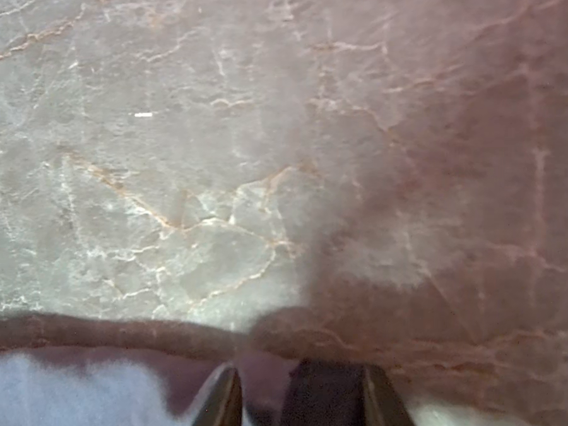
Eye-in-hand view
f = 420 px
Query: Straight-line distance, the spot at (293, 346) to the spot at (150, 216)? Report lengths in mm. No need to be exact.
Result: 56 millimetres.
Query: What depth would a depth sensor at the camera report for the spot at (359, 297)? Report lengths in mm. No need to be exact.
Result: 111 millimetres.
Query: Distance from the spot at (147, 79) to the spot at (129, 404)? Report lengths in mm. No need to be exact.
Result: 93 millimetres.
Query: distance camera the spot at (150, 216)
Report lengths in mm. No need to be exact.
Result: 132 millimetres.
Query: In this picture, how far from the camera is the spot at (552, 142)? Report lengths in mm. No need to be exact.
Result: 89 millimetres.
